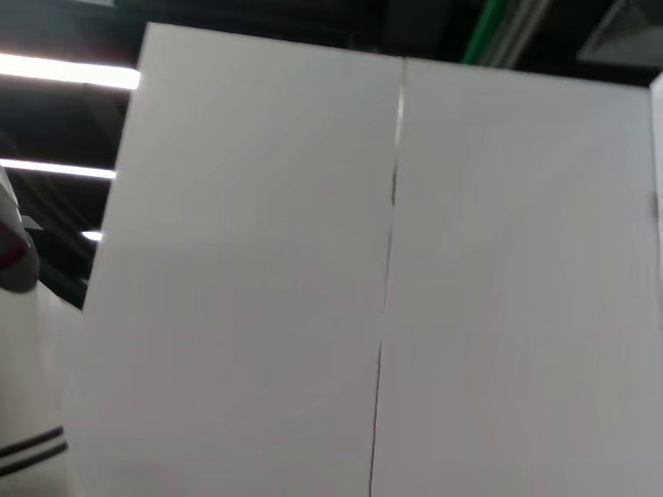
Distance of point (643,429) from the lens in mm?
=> ~823 mm
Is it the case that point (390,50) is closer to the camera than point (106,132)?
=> Yes
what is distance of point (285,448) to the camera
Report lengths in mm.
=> ~770 mm
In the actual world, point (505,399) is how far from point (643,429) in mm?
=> ~187 mm
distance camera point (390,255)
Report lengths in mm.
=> ~864 mm
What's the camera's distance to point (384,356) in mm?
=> ~815 mm
